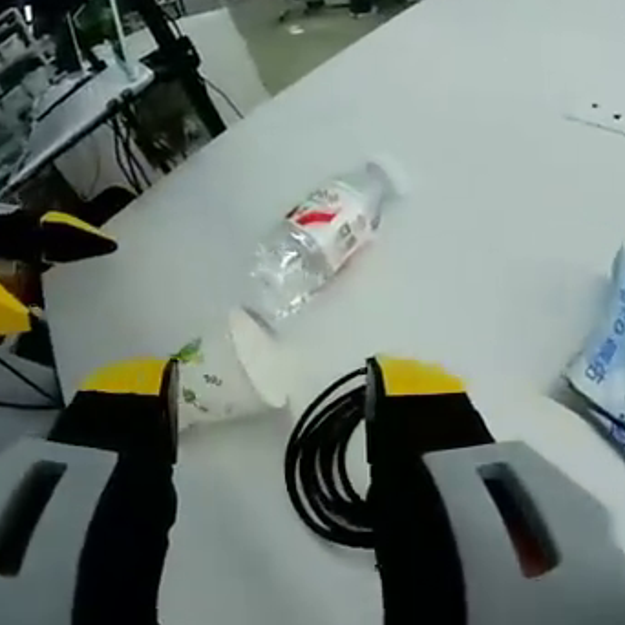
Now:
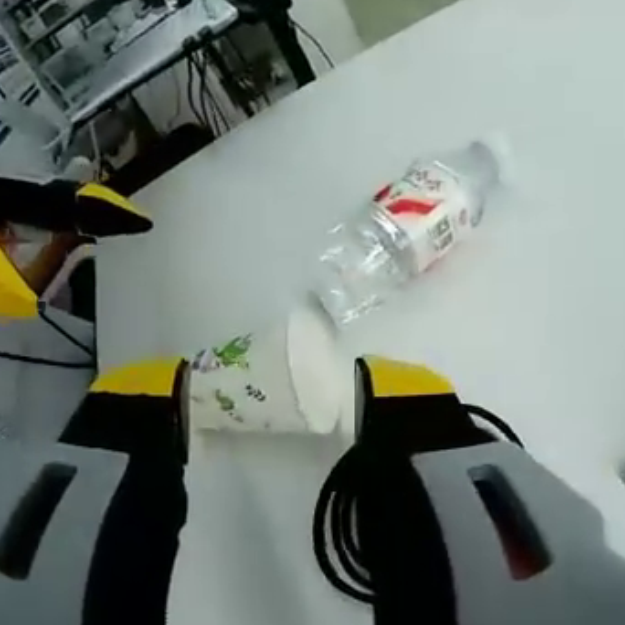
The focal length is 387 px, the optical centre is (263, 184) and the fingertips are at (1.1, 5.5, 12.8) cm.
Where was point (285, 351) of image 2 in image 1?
[233, 343]
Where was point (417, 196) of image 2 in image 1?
[320, 208]
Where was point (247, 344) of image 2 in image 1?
[199, 342]
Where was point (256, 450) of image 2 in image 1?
[222, 440]
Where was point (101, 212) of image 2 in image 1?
[65, 238]
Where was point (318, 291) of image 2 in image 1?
[249, 301]
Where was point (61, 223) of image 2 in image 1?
[24, 254]
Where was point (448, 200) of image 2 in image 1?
[345, 208]
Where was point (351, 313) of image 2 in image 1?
[281, 312]
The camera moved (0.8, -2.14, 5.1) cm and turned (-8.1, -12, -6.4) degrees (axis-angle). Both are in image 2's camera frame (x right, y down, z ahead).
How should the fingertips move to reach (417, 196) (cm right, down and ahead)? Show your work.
In image 1: (320, 208)
Lens distortion: small
With the camera's turn undone = (320, 208) rotated by (8.1, 12, 6.4) degrees = (407, 164)
Disparity in y = 164 - 196 = -32 px
Pixels from centre = 164 - 184 = -20 px
Depth = (focal length × move down - pixels from centre × move ahead) / disparity = (387 × (-2.14) - (-20) × 5.1) / (-32) = (-828.18 - (-102)) / (-32) = -726.18 / (-32) = 22.7 cm
Right of the camera ≈ 9.5 cm
Down from the camera ≈ 0.8 cm
Offset = (right, down, depth) - fingertips = (9.5, 0.8, 22.7) - (1.1, 5.5, 12.8) = (8.4, -4.7, 9.9) cm
Between the fingers? no
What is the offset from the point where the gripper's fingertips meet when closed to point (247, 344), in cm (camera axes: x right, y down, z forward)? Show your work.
In image 1: (199, 342)
Lens distortion: small
With the camera's turn undone = (199, 342) rotated by (8.1, 12, 6.4) degrees = (268, 276)
Disparity in y = 276 - 344 = -68 px
Pixels from centre = 276 - 184 = 92 px
Depth = (focal length × move down - pixels from centre × move ahead) / disparity = (387 × (-2.14) - 92 × 5.1) / (-68) = (-828.18 - 469.2) / (-68) = -1297.38 / (-68) = 19.1 cm
Right of the camera ≈ -0.9 cm
Down from the camera ≈ 8.4 cm
Offset = (right, down, depth) - fingertips = (-0.9, 8.4, 19.1) - (1.1, 5.5, 12.8) = (-2.0, 2.9, 6.3) cm
Between the fingers? no
